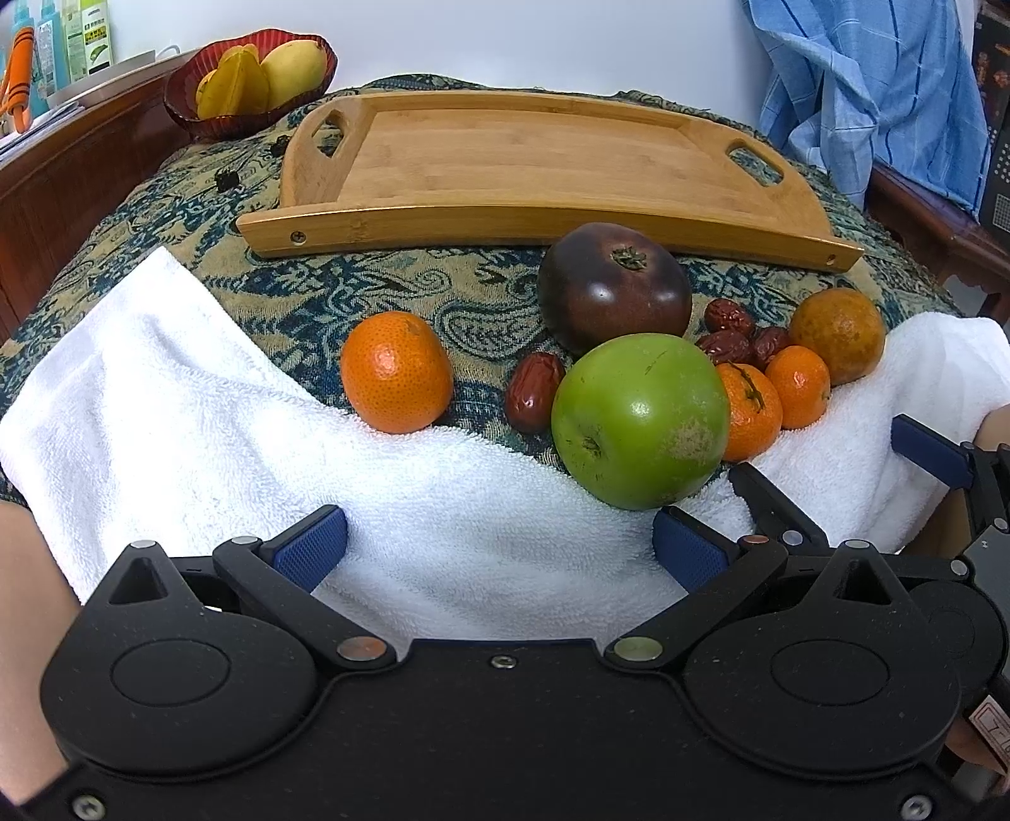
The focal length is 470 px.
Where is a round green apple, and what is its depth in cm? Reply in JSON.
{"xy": [641, 420], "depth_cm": 13.0}
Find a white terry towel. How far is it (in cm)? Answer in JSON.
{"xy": [190, 417], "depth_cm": 14.6}
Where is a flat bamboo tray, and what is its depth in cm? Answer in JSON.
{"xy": [543, 221], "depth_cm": 22.4}
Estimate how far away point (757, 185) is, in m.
0.312
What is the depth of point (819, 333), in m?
0.182
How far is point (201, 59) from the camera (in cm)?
40.3
